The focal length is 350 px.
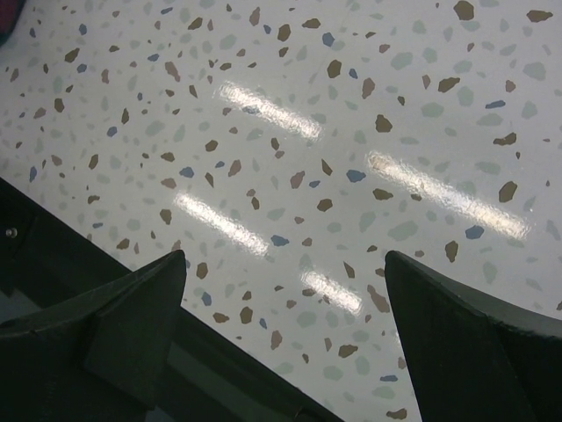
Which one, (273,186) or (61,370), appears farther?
(273,186)

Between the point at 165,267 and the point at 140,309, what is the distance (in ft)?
0.07

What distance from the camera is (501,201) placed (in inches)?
12.17

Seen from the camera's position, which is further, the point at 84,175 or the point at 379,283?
the point at 84,175

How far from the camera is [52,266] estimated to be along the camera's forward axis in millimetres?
442

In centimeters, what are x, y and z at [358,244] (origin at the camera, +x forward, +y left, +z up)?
(34.3, -7.0, -2.8)

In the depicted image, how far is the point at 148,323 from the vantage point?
109 mm

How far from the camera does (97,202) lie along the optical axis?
431mm

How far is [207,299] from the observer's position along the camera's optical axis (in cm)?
38.5

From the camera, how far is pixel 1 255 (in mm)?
463

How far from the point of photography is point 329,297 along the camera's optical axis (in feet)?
1.14

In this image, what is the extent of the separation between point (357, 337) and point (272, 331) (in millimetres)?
88

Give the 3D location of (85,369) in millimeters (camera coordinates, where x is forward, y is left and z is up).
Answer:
(76, 45, -34)

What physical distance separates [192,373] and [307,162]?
264 millimetres

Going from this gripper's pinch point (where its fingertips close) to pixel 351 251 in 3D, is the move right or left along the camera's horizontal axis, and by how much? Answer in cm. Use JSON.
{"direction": "right", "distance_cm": 6.5}

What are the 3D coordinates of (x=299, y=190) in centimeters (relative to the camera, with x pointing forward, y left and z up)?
(36.0, -1.2, 2.7)

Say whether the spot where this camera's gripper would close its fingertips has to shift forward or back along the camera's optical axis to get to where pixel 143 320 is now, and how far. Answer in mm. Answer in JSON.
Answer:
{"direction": "back", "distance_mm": 44}

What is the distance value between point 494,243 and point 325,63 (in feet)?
0.79

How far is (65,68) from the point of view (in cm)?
45.1

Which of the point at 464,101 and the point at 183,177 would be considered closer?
the point at 464,101

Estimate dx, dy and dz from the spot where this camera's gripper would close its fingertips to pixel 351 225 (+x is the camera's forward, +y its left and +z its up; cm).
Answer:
(19.6, -6.5, 0.9)

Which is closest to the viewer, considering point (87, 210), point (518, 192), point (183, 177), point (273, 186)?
point (518, 192)

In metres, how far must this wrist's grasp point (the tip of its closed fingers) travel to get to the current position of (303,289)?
0.22

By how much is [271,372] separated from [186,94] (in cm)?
32.4

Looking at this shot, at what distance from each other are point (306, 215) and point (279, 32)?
201 mm

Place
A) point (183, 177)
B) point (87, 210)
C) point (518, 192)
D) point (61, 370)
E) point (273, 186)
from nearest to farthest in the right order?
point (61, 370) < point (518, 192) < point (273, 186) < point (183, 177) < point (87, 210)

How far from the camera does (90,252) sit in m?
0.43
